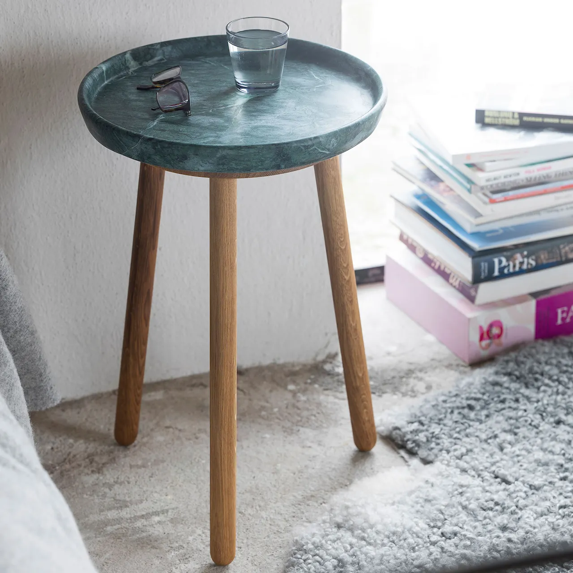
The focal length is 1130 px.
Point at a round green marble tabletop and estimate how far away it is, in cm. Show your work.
Location: (231, 116)
Edge pixels: (80, 109), (382, 106)
Apparent span = sqrt((382 - 80)^2 + (109 - 106)^2) = 302 px
Actual span ≈ 33.4 cm
Depth = focal length * actual span / apparent span = 1130 * 33.4 / 302 = 125.0 cm
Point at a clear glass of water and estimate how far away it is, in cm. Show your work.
Location: (257, 53)
Edge pixels: (257, 16), (257, 93)
Apparent span = 93 - 16 = 77 px
Actual span ≈ 8.6 cm
Depth = focal length * actual span / apparent span = 1130 * 8.6 / 77 = 126.2 cm
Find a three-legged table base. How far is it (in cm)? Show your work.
Location: (229, 326)
Edge pixels: (221, 564), (244, 174)
Apparent span = sqrt((244 - 221)^2 + (564 - 174)^2) = 391 px
Actual span ≈ 47.0 cm
Depth = focal length * actual span / apparent span = 1130 * 47.0 / 391 = 135.8 cm
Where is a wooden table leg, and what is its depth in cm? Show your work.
Location: (223, 370)
Edge pixels: (223, 181), (223, 562)
Apparent span = 562 - 181 = 381 px
Actual span ≈ 42.8 cm
Depth = focal length * actual span / apparent span = 1130 * 42.8 / 381 = 126.9 cm
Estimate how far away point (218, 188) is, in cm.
121.8
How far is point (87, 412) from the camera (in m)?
1.61
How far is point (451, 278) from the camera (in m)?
1.70
